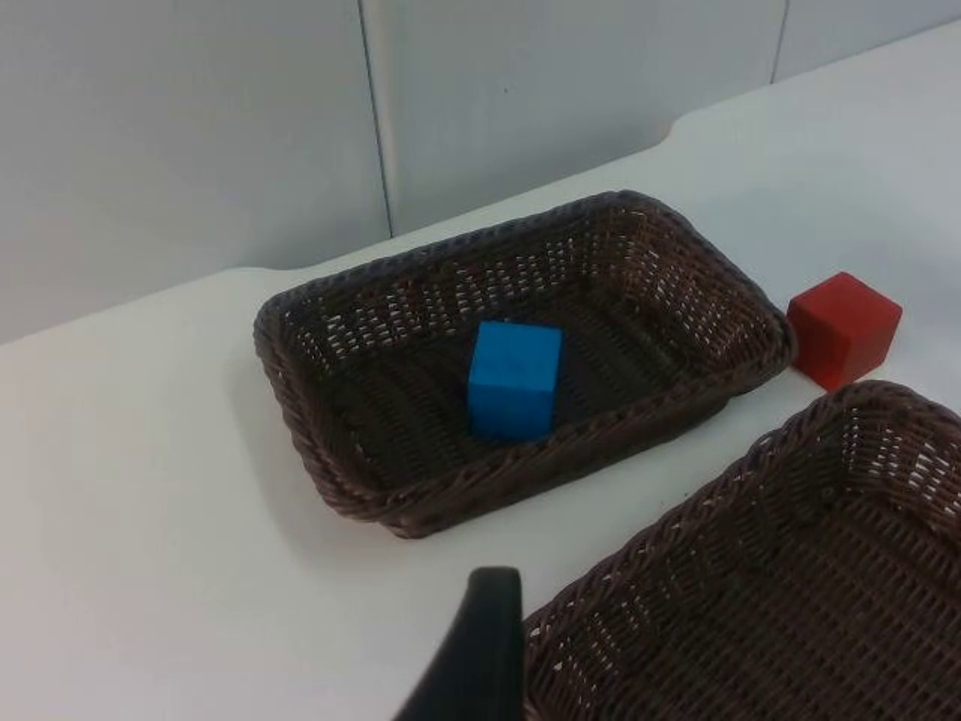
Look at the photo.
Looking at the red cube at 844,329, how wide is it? I'd estimate 7.6 cm.
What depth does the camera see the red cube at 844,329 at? About 57.0 cm from the camera.
